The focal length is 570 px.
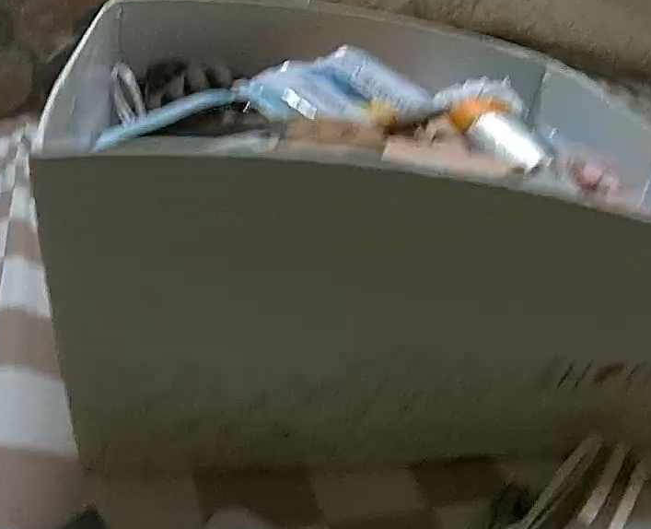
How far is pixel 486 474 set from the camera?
20.0cm

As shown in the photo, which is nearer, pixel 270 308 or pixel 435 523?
pixel 270 308

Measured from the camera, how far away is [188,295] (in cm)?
13.4

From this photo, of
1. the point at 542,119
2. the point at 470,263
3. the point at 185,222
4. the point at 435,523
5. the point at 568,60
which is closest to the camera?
the point at 185,222

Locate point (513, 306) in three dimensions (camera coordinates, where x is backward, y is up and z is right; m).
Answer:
(-0.157, -0.009, 0.054)

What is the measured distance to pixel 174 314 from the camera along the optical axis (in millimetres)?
136

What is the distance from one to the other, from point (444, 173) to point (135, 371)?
0.310 ft

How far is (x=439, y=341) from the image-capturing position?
16.0 centimetres

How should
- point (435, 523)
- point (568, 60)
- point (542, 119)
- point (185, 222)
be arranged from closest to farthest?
1. point (185, 222)
2. point (435, 523)
3. point (542, 119)
4. point (568, 60)

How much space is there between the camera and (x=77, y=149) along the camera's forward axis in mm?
108

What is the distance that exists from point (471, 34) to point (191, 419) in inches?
41.78

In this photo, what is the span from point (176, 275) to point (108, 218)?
22 millimetres

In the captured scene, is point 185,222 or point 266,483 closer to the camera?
point 185,222

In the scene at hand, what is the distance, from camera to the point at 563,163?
274mm

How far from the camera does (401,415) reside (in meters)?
0.177

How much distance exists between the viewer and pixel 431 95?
15.44 inches

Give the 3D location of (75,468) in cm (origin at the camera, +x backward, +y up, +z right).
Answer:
(-16.2, -6.5, -8.1)

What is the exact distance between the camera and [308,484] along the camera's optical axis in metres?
0.179

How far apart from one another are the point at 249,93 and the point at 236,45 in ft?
0.341

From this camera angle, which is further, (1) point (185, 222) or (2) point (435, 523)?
(2) point (435, 523)

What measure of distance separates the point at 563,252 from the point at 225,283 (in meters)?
0.092

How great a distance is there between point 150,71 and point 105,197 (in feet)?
0.712

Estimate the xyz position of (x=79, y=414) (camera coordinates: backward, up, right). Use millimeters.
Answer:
(-150, -42, -72)
